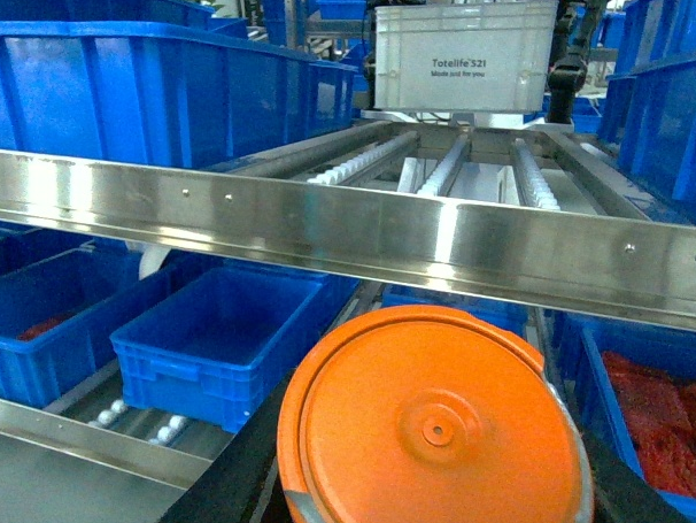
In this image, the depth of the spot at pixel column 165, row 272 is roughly 50 inches.
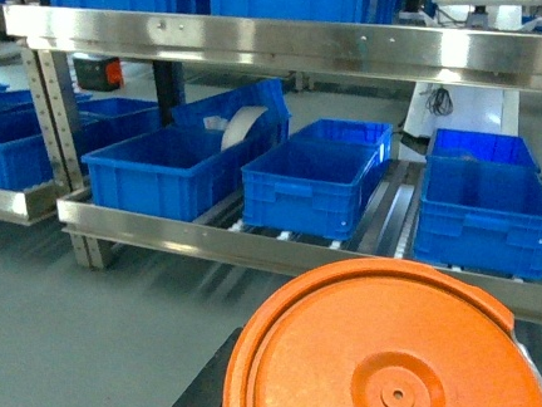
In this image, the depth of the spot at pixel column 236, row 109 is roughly 74 inches.
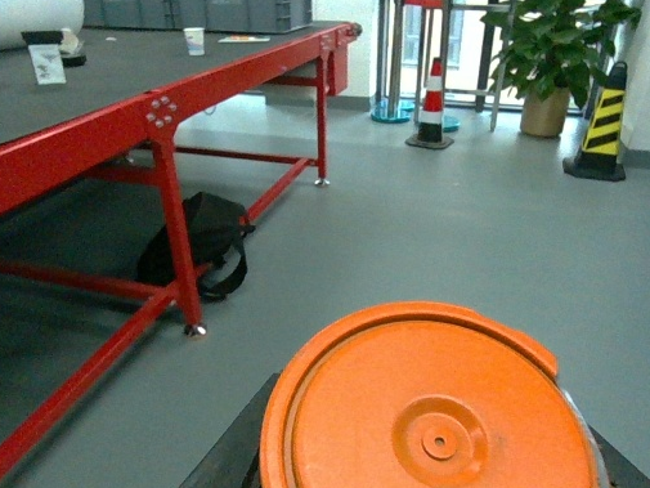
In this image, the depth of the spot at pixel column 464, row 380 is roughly 3 inches.
